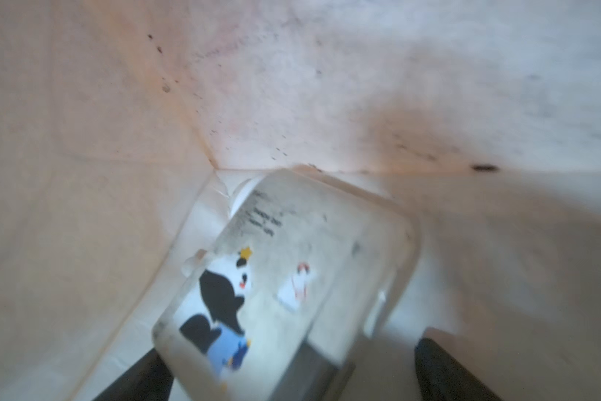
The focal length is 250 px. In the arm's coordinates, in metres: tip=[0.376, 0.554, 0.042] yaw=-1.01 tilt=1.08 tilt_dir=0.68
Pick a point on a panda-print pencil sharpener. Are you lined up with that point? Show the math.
Panda-print pencil sharpener: at (299, 276)
Spot straight below the gripper: (295, 358)
Gap right in the picture ≈ 0.008 m
Gap up in the picture ≈ 0.018 m
Picture right, in the arm's axes = (cos(yaw), sin(yaw)) = (cos(-1.01), sin(-1.01)) = (0.532, -0.847)
Picture up, in the arm's axes = (-sin(yaw), cos(yaw)) = (0.847, 0.532)
Move = gap right · picture right + gap up · picture up = 0.008 · (0.532, -0.847) + 0.018 · (0.847, 0.532) = (0.020, 0.003) m
Goal = tip + move = (0.376, 0.554) + (0.020, 0.003) = (0.396, 0.557) m
Length of the move = √(0.020² + 0.003²) = 0.02022 m
Lined up (within 0.02 m)? 0.02022 ≥ 0.02, so no
